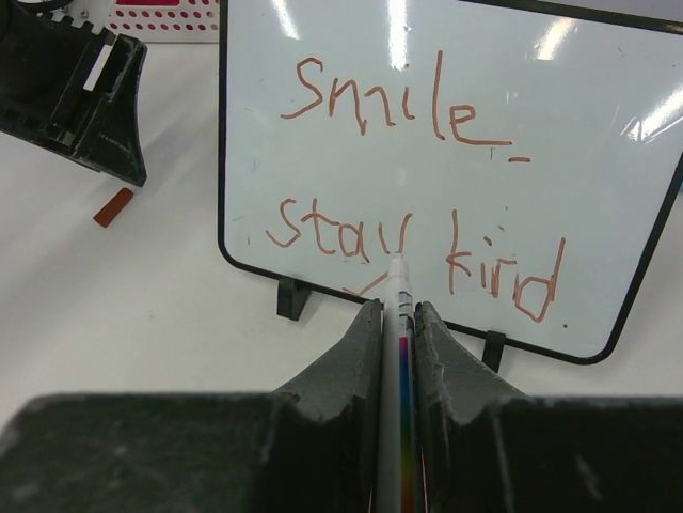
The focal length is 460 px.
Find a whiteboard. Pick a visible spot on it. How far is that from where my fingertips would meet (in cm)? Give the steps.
Where the fingertips would meet: at (399, 310), depth ≈ 15.0 cm
Whiteboard: at (464, 134), depth ≈ 28.0 cm
Ahead = object depth - fingertip depth = 28.0 - 15.0 = 13.0 cm
Right of the fingertips ≈ 3.8 cm
Down from the fingertips ≈ -9.2 cm
Total distance = sqrt(ahead^2 + right^2 + down^2) = sqrt(13.0^2 + 3.8^2 + (-9.2)^2) = 16.4 cm
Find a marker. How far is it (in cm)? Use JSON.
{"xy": [395, 476], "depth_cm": 8.9}
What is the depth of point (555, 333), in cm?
31.0
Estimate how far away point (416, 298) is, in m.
0.327
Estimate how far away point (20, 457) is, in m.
0.032
